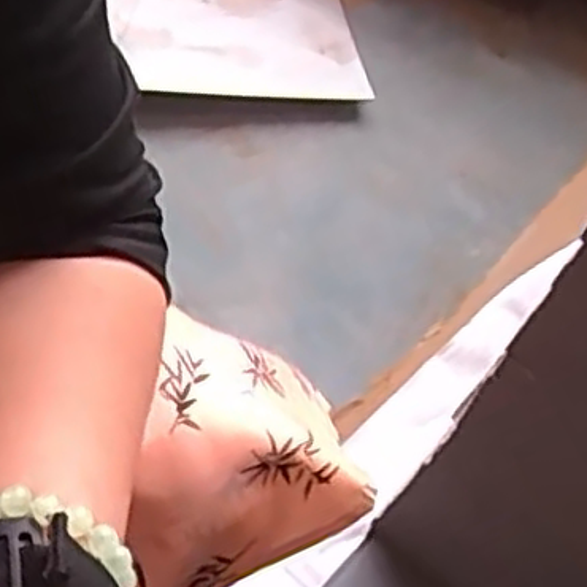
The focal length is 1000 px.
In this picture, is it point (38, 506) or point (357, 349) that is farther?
point (357, 349)

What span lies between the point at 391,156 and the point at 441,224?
99mm

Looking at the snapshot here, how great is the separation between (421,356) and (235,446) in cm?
39.3

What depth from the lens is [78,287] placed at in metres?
0.36

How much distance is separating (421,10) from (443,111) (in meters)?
0.19

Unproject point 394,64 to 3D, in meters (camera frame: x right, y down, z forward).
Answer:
(0.116, -0.269, 1.176)

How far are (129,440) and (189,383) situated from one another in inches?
3.23

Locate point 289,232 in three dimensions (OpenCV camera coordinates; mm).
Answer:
(-5, -65, 1053)

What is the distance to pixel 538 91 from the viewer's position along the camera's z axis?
1175 millimetres

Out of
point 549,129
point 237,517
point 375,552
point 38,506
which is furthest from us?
point 549,129

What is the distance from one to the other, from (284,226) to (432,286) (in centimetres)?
16.4

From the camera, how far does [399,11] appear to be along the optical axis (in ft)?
4.08

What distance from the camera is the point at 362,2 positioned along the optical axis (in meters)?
1.24

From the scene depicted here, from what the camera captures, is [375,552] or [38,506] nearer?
[38,506]

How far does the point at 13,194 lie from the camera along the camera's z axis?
1.043 feet

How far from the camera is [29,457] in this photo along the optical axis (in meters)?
0.33

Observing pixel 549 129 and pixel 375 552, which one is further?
pixel 549 129

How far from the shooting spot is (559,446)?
1.171ft

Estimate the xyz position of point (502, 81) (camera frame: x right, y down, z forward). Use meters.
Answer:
(0.240, -0.247, 1.188)

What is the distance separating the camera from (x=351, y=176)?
1.08 metres

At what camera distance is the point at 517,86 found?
118.7 centimetres

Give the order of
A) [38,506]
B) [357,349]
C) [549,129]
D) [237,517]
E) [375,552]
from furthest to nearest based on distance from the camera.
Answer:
[549,129] → [357,349] → [375,552] → [237,517] → [38,506]

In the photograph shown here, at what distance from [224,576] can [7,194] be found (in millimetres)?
242
